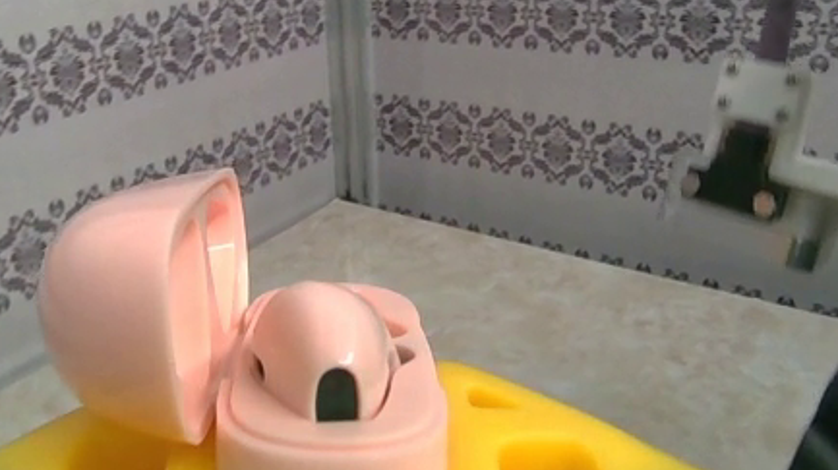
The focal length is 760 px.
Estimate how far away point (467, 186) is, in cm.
81.9
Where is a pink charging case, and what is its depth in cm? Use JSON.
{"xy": [314, 385], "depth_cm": 6.2}
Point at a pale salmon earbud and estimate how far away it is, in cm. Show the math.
Location: (320, 343)
Opposite edges: (258, 319), (388, 384)
Size in pixels = √((388 − 258)² + (384 − 319)²) = 145 px
Actual size ≈ 1.3 cm
Depth = focal length × actual size / size in pixels = 760 × 1.3 / 145 = 6.8 cm
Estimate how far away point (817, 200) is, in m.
0.190
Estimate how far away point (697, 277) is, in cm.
68.8
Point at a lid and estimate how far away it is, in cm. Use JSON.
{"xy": [142, 294], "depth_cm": 6.2}
